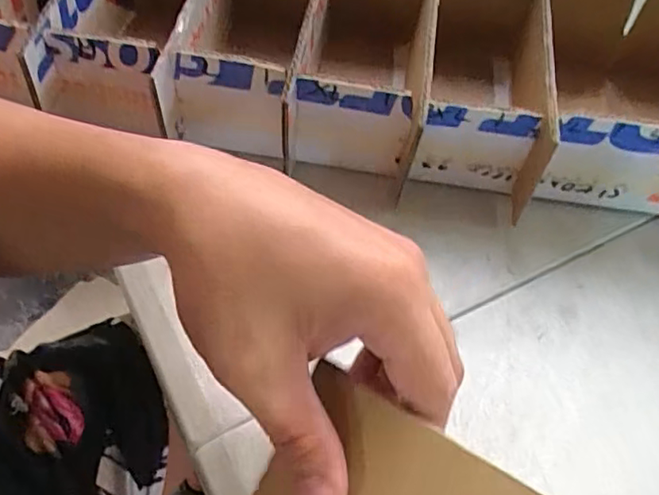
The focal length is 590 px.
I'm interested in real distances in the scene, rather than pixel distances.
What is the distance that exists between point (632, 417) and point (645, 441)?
0.013 metres

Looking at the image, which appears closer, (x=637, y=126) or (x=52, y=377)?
(x=637, y=126)

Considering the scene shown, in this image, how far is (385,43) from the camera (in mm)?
486

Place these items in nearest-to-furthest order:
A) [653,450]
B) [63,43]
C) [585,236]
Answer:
[653,450] → [63,43] → [585,236]

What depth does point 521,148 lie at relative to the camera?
358 mm

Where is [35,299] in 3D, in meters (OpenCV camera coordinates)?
(-0.600, 0.106, 1.205)

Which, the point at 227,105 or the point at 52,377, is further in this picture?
the point at 52,377

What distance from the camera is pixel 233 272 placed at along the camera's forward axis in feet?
0.611

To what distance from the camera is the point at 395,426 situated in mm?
200

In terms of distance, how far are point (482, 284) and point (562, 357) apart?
0.062 metres

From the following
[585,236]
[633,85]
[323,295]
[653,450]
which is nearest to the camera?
[323,295]

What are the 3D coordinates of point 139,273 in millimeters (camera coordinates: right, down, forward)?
(-108, 15, 333)

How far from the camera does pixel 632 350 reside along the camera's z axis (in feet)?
1.101

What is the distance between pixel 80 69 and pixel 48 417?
270 millimetres

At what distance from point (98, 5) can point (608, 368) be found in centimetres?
41.2

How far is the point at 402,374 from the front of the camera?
0.195 metres

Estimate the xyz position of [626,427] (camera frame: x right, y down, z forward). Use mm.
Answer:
(159, 97, 312)

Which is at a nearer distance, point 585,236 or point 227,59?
point 227,59

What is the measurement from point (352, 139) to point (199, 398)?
18.2 centimetres

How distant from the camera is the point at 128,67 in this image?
1.155ft

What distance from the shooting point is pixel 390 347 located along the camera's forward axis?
0.191 metres

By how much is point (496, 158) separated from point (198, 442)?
0.793 feet

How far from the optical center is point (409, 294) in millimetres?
188
